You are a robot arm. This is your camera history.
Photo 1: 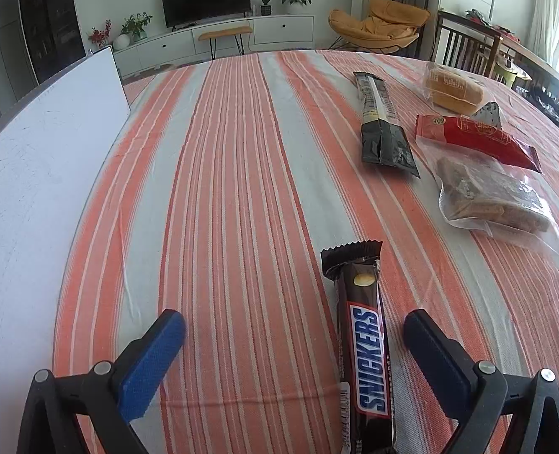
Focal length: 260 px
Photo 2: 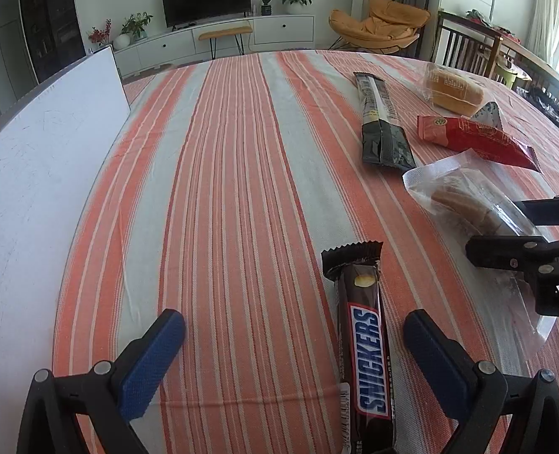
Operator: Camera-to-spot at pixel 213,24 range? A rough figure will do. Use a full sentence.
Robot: The picture puts the spot at pixel 213,24 at a depth of 183 cm.
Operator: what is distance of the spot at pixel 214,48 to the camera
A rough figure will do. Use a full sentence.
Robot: In camera coordinates, the spot at pixel 214,48 has a depth of 201 cm.
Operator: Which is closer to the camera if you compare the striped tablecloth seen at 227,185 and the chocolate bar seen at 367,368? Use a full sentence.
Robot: For the striped tablecloth seen at 227,185 versus the chocolate bar seen at 367,368, closer to the camera is the chocolate bar.
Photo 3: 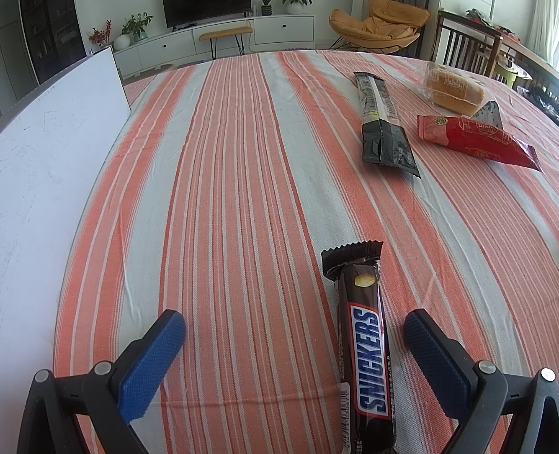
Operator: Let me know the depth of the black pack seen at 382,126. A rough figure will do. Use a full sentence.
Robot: Relative to the camera, the black pack seen at 382,126 sits at a depth of 18 cm.
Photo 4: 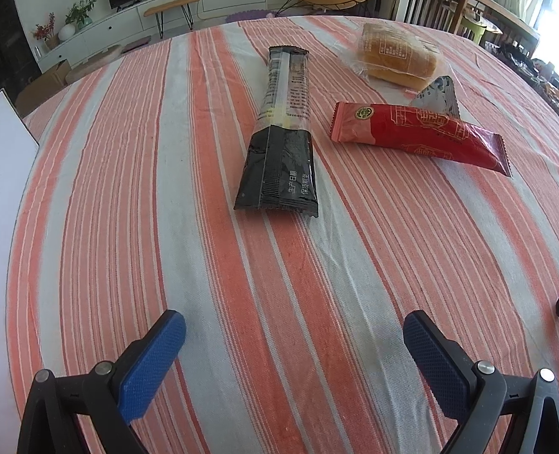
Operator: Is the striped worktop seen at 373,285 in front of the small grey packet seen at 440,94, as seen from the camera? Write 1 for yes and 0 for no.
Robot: 1
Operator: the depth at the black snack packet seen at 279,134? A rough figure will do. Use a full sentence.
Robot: The black snack packet seen at 279,134 sits 15 cm from the camera.
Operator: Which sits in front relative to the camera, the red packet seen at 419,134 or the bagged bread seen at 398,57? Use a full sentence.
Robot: Comparing how far the red packet seen at 419,134 and the bagged bread seen at 398,57 are from the camera, the nearer is the red packet.
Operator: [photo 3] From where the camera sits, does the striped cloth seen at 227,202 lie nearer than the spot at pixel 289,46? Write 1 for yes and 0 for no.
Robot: 1
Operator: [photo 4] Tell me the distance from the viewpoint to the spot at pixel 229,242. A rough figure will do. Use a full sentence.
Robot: The spot at pixel 229,242 appears at a camera distance of 13 cm.
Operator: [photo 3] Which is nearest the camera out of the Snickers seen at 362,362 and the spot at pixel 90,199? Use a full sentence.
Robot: Between the spot at pixel 90,199 and the Snickers seen at 362,362, the nearer to the camera turns out to be the Snickers seen at 362,362.
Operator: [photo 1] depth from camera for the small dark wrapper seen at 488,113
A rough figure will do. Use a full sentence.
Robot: From the lens, the small dark wrapper seen at 488,113 is about 17 cm away.
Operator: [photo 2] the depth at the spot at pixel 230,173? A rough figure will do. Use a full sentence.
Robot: The spot at pixel 230,173 lies at roughly 17 cm from the camera.
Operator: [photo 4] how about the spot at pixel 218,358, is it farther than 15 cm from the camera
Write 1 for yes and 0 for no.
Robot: 0
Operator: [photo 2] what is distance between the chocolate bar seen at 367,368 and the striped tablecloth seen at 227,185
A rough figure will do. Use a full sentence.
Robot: A straight line from the chocolate bar seen at 367,368 to the striped tablecloth seen at 227,185 would be 14 cm long.
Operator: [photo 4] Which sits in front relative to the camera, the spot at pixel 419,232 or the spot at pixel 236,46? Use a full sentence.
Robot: Comparing the spot at pixel 419,232 with the spot at pixel 236,46, the nearer to the camera is the spot at pixel 419,232.
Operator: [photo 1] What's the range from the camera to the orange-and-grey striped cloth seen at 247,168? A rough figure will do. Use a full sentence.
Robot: From the lens, the orange-and-grey striped cloth seen at 247,168 is about 18 cm away.
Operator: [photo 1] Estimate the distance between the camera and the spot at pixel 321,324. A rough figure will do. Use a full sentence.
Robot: The camera is separated from the spot at pixel 321,324 by 11 cm.
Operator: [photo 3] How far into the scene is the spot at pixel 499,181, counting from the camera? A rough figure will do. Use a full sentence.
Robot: The distance from the camera to the spot at pixel 499,181 is 17 cm.
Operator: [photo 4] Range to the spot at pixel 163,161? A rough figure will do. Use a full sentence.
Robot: Along the camera's viewing axis, the spot at pixel 163,161 is 16 cm out.
